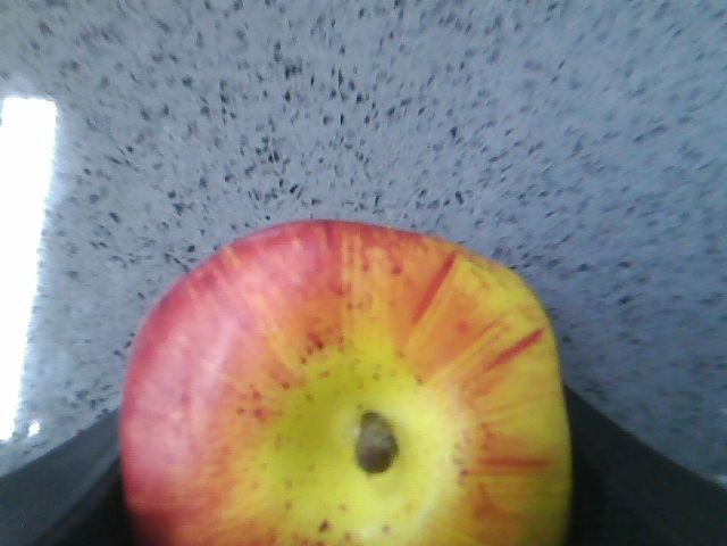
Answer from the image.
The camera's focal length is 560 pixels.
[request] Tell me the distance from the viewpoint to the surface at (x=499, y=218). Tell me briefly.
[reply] Measured from the camera, the surface at (x=499, y=218) is 0.154 m away.
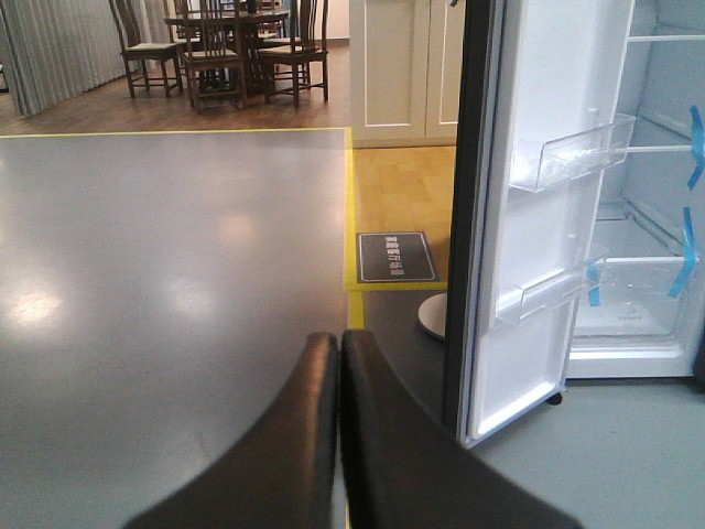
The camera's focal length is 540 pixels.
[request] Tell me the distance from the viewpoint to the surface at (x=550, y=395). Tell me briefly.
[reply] Measured from the camera, the surface at (x=550, y=395) is 1.329 m away.
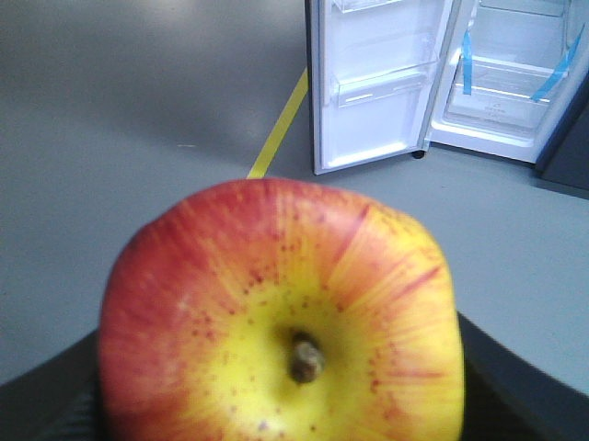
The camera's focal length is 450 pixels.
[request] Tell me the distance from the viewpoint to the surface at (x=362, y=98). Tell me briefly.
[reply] Measured from the camera, the surface at (x=362, y=98) is 1.216 m away.
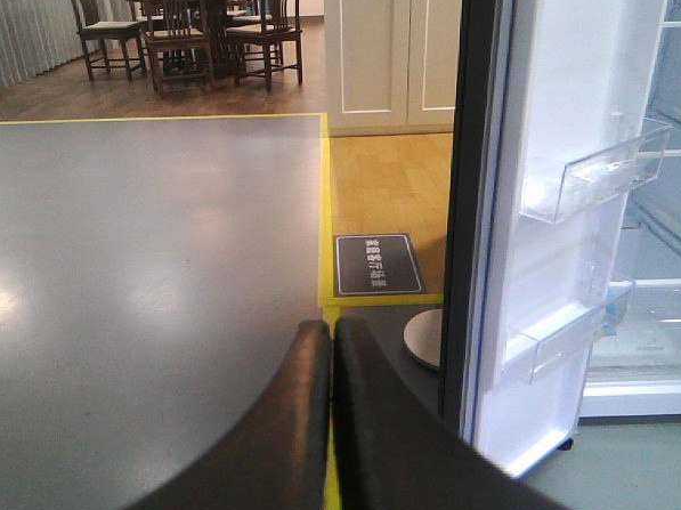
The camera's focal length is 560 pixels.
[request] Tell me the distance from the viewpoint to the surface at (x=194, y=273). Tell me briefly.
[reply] Measured from the camera, the surface at (x=194, y=273) is 1.975 m away.
